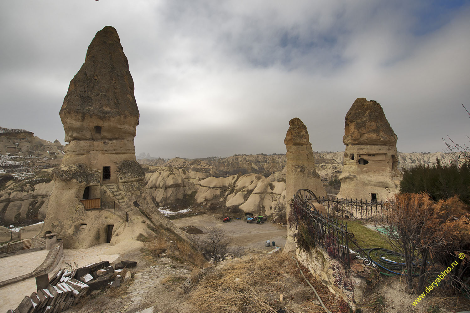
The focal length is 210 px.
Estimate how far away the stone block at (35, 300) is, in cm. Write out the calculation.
Edge pixels: (30, 294), (37, 309)
Actual size ~ 40.3 cm
Size in the image = sqrt((37 - 30)**2 + (309 - 294)**2) = 17 px
Distance = focal length * actual size / size in the image = 210 * 40.3 / 17 = 497.8 cm
